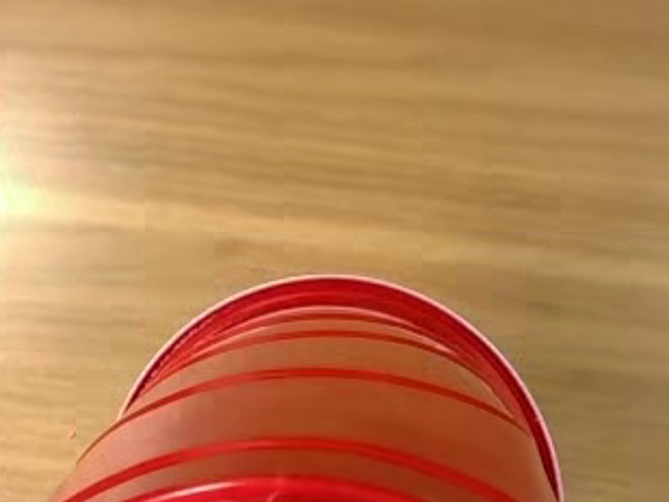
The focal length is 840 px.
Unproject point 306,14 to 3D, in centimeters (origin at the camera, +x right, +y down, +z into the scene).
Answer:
(-1.2, -9.7, 35.7)

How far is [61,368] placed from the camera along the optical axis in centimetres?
30.2

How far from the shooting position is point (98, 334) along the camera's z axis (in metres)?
0.31

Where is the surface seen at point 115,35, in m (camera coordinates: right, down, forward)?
(-0.090, -0.088, 0.350)

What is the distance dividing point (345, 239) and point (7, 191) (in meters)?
0.13

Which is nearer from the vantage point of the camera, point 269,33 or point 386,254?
point 386,254

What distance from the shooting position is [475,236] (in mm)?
328

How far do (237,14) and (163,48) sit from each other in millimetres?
34

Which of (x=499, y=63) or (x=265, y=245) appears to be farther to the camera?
(x=499, y=63)

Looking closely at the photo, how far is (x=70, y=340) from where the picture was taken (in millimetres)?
306

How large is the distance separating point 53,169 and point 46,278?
0.147 ft

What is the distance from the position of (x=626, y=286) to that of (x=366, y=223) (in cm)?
10.0

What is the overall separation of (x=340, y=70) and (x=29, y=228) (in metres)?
0.14

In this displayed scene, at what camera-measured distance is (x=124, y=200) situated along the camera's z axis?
326 mm

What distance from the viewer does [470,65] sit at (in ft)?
1.16

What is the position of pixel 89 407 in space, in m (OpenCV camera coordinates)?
(-0.090, 0.057, 0.298)

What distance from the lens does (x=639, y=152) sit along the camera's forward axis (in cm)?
34.4

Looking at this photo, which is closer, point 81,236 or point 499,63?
point 81,236

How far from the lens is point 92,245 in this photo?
31.9cm

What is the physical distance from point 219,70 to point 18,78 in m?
0.08

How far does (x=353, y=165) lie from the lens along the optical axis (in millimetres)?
336
